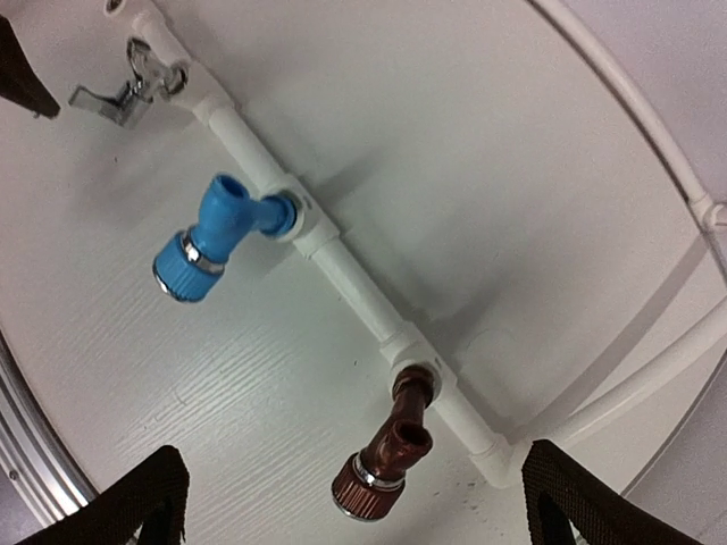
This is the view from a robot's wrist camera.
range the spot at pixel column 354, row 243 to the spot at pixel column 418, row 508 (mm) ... 241
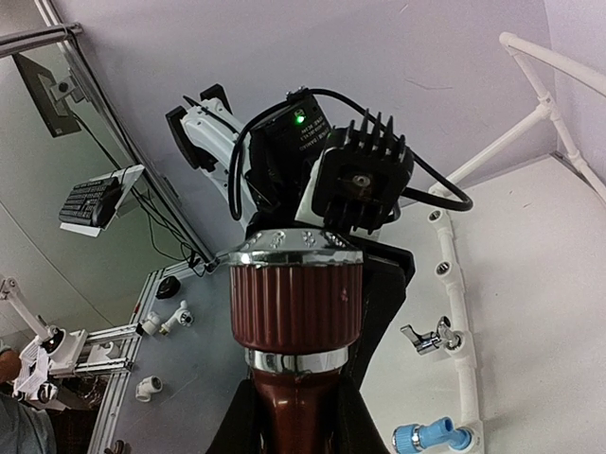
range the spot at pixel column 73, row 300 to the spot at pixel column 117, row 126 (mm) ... 1769
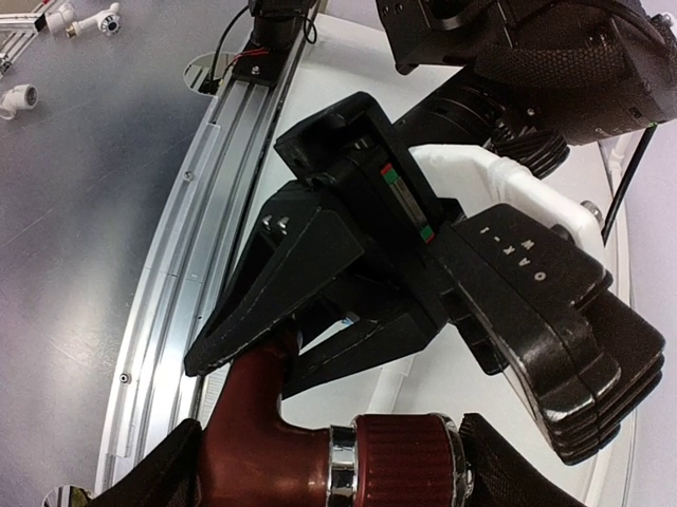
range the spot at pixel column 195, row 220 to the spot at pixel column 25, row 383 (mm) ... 281
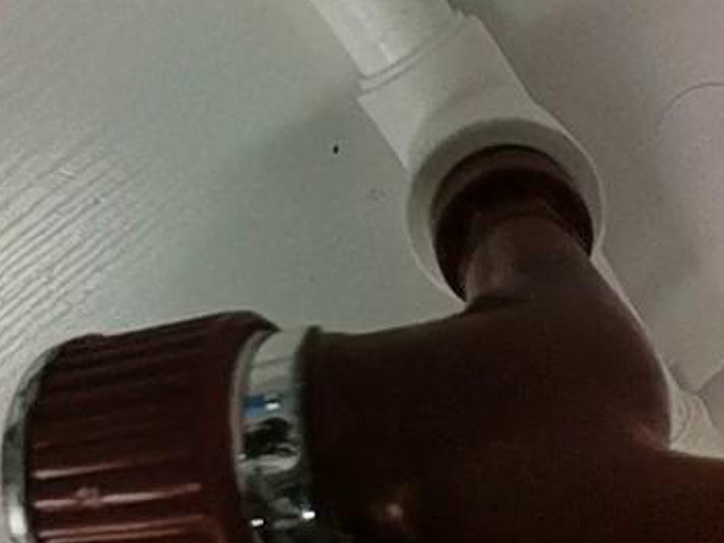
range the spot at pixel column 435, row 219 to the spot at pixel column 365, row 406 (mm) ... 59
